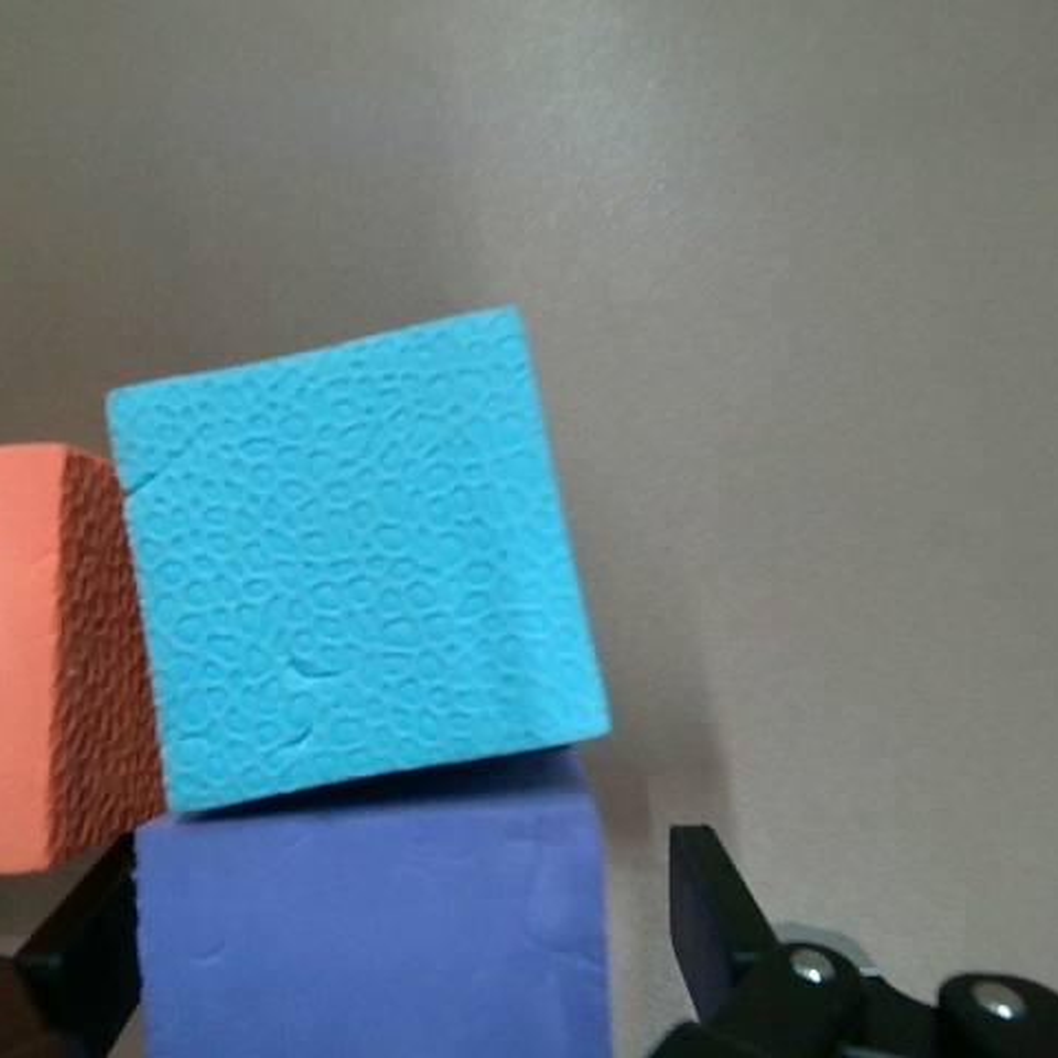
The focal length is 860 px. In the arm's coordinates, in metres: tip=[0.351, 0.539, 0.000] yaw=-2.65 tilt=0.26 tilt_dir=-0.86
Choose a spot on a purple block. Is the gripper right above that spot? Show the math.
Purple block: pixel (415, 913)
Going straight down, the gripper lands at: (420, 842)
Offset right in the picture ~ 0.005 m
Offset up in the picture ~ 0.004 m
Picture right, in the arm's axes = (cos(yaw), sin(yaw)) = (cos(-2.65), sin(-2.65)) = (-0.882, -0.472)
Picture up, in the arm's axes = (-sin(yaw), cos(yaw)) = (0.472, -0.882)
Move = offset right * picture right + offset up * picture up = 0.005 * (-0.882, -0.472) + 0.004 * (0.472, -0.882) = (-0.003, -0.006) m
Target = tip + move = (0.351, 0.539) + (-0.003, -0.006) = (0.348, 0.533) m
Distance to move = sqrt((-0.003)**2 + (-0.006)**2) = 0.007 m
Lined up (within 0.02 m)? 0.007 < 0.02, so yes
